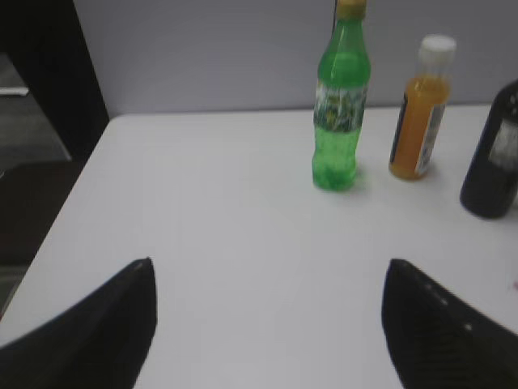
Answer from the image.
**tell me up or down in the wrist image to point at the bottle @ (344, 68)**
up

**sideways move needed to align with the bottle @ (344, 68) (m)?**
0.089 right

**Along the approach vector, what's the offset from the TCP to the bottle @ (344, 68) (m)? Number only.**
0.364

